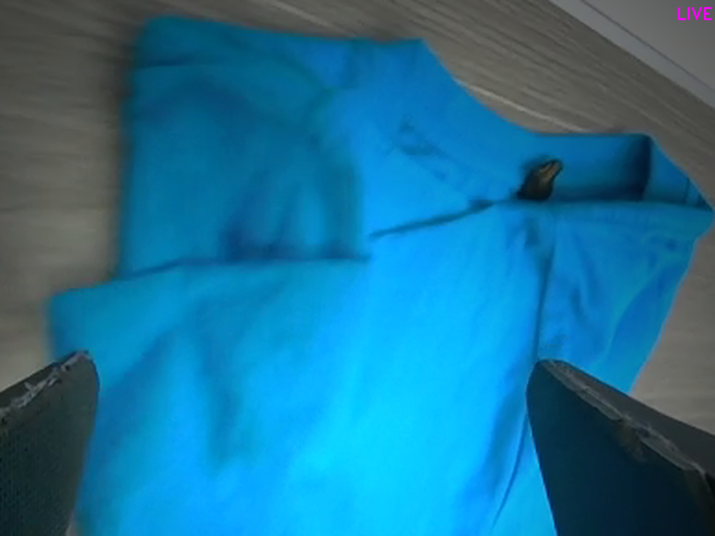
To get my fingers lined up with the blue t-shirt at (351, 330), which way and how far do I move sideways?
Right: 0.9 cm
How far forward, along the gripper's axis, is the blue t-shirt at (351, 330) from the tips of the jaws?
3.8 cm
